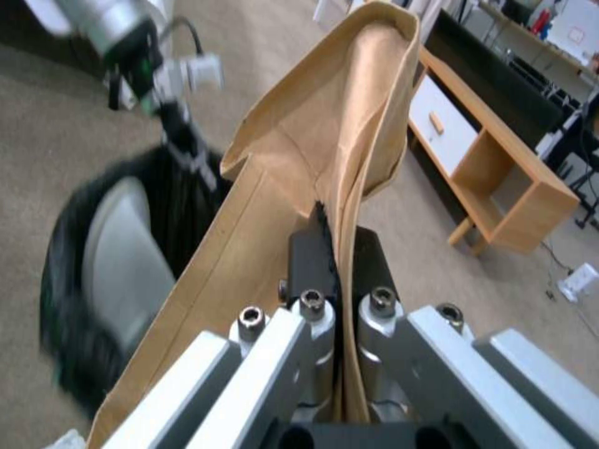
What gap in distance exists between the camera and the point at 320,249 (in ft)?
0.378

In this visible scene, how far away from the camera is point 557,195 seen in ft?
3.759

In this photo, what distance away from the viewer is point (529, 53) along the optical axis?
2461 millimetres

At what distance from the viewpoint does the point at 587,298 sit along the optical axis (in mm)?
1783

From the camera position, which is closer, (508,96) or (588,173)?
(508,96)

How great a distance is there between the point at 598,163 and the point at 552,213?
2032mm

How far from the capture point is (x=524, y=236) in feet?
4.063

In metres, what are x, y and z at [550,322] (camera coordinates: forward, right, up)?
(1.393, 1.160, -0.339)

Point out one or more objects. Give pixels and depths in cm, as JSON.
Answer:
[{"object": "cardboard", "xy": [300, 206], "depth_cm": 14.1}]

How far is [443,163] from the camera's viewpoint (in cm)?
144.0

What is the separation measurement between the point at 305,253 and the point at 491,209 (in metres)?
1.584

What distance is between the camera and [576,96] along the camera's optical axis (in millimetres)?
2304

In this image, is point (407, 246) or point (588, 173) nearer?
point (407, 246)

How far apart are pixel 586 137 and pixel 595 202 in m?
0.753

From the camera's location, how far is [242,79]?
138.1 centimetres

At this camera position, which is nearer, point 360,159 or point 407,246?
point 360,159

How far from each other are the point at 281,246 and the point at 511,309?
59.16 inches

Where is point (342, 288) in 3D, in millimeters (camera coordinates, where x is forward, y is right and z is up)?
(103, 15, -16)
